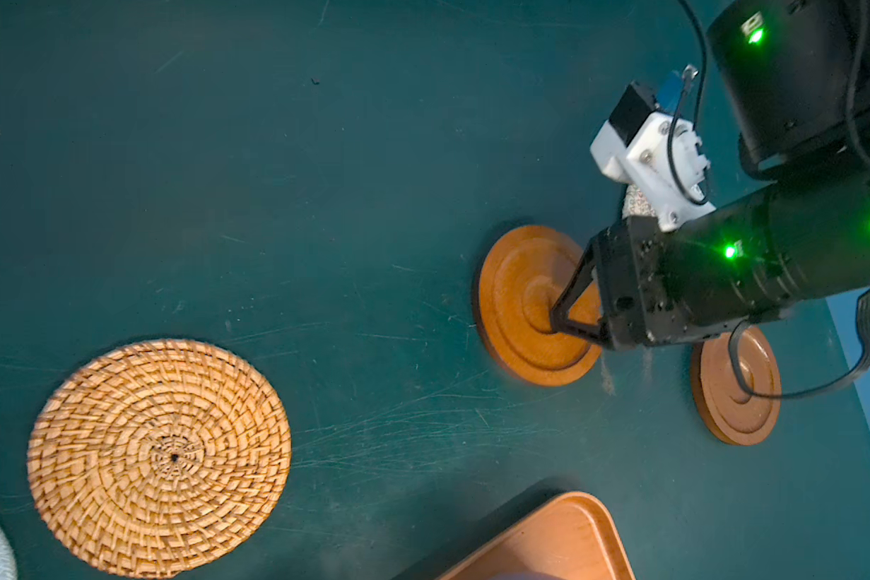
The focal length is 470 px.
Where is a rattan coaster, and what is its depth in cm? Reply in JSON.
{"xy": [162, 438], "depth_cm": 23.1}
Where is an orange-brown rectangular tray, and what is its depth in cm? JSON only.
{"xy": [562, 541], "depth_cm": 32.6}
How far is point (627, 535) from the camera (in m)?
0.358
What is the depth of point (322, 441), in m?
0.266
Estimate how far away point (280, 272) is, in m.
0.267
